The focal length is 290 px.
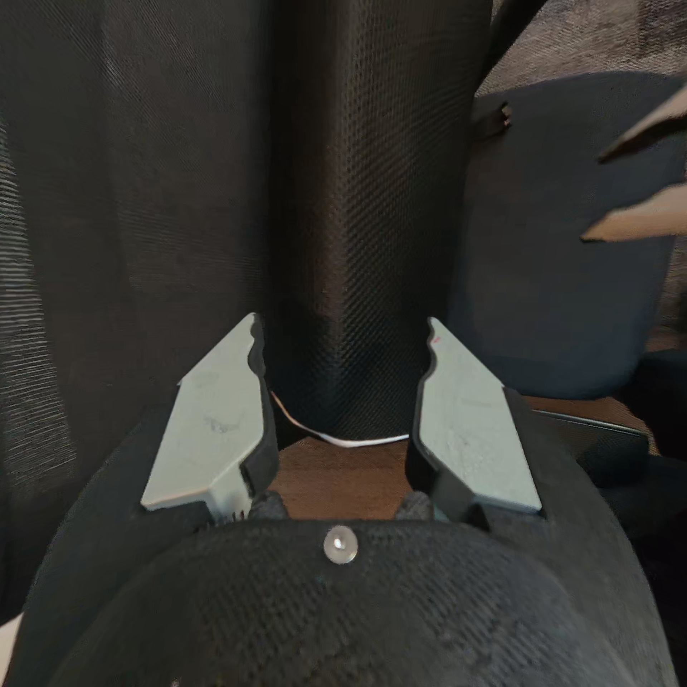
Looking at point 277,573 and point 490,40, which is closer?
point 277,573

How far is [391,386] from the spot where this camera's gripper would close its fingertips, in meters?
0.065

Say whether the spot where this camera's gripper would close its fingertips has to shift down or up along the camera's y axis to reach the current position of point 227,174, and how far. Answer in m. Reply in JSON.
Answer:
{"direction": "up", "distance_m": 0.088}

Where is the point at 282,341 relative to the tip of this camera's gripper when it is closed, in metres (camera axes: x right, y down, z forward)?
(-0.038, 0.014, 0.028)

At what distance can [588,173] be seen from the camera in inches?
18.08

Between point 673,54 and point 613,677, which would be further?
point 673,54

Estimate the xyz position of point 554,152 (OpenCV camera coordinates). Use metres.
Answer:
(0.339, -0.307, 0.464)

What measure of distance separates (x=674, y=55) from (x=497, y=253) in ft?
2.795

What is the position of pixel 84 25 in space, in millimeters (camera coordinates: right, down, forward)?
(-113, -138, 126)

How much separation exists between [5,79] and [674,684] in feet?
0.782

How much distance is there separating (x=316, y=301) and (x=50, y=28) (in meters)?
0.154

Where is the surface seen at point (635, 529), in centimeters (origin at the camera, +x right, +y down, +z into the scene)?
(28.8, 18.4, 28.5)

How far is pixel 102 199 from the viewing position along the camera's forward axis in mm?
136

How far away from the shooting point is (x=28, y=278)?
11.9 cm

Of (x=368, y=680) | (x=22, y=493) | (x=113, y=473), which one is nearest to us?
(x=368, y=680)

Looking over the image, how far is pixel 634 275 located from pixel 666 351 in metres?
0.147

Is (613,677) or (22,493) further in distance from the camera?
(22,493)

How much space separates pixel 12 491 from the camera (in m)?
0.116

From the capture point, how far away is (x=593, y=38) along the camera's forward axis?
77.2 centimetres

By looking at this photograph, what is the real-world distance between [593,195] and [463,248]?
204mm

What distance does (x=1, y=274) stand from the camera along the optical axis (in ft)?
0.369

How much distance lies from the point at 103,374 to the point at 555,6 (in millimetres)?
1318

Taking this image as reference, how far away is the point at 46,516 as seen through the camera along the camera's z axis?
5.00 inches

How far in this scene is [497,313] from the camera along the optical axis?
524 mm

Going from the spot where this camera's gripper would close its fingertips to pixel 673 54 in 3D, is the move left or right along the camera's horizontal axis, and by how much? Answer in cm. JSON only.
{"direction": "right", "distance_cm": 85.0}

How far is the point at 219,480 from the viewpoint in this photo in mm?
63

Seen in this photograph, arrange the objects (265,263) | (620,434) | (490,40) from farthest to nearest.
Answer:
(490,40), (620,434), (265,263)
